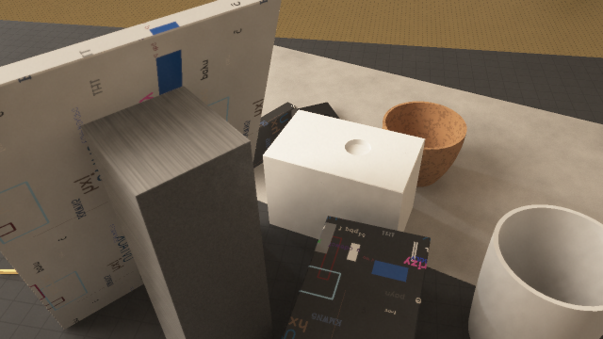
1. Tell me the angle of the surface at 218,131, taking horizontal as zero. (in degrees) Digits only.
0
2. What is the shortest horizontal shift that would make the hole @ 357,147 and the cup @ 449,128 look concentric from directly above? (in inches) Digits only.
3.1
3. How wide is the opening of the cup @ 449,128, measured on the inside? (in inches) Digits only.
2.5
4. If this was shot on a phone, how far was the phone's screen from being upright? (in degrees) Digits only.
41
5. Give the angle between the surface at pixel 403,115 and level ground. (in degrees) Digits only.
85
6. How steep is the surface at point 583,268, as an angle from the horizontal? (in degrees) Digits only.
88
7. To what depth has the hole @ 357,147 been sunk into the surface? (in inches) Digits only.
0.2
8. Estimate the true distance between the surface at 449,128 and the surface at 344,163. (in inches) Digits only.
5.2
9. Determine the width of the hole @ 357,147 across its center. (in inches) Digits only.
0.7
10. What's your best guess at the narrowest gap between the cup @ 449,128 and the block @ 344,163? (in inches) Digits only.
0.4
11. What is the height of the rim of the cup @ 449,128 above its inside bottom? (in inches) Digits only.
1.9
